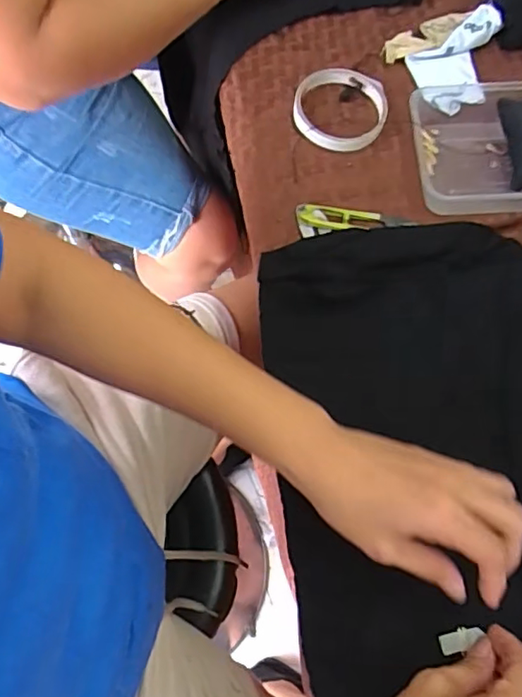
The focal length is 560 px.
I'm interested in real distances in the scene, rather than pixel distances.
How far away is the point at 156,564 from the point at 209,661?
0.418 ft

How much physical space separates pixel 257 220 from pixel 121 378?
212 mm

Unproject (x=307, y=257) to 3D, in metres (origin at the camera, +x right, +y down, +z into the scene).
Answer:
(0.037, -0.071, 0.461)

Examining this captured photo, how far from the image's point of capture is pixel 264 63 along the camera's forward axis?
56.1 cm

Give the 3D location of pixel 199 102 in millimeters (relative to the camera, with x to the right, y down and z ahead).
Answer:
(-90, -348, 821)

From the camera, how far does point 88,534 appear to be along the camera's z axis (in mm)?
350

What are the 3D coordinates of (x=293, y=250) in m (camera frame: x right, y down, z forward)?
(0.025, -0.078, 0.465)

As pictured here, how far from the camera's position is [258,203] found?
50.6 centimetres

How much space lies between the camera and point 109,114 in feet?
2.274

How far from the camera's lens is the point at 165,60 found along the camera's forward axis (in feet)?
2.706

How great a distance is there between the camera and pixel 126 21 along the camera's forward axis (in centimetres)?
50.9

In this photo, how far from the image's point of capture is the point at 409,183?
50.3 centimetres

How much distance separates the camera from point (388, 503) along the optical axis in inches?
13.17

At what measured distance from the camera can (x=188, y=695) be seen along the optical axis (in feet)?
1.503

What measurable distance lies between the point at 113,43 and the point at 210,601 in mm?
532

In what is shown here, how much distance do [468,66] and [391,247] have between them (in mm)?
215
